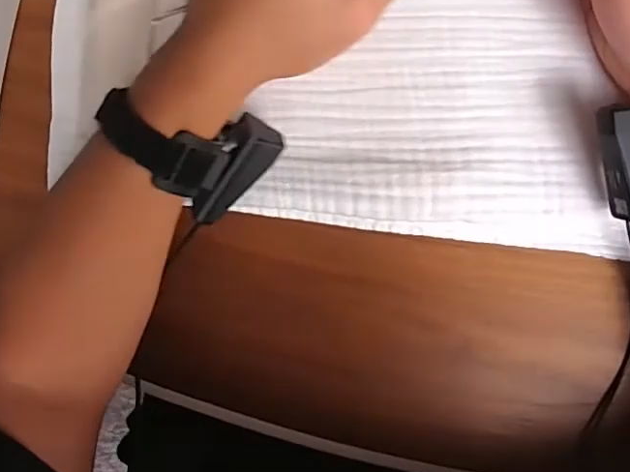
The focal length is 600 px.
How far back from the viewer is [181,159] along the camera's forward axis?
0.299 m

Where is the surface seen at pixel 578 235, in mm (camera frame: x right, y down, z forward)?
(168, 5, 356)

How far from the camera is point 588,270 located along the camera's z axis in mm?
371

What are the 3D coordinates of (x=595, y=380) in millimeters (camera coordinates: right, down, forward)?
(190, 108, 372)

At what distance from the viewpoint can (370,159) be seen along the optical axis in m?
0.371

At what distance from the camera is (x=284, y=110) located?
0.383 meters

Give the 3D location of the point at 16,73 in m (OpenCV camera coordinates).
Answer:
(-0.251, -0.126, 0.439)

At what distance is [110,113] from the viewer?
30.2 cm

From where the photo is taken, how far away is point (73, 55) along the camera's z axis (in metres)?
0.382

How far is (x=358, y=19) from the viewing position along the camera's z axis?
11.06 inches

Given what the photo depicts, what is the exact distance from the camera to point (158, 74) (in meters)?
0.296

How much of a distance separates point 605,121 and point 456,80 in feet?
0.346

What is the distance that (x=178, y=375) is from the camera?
0.420m
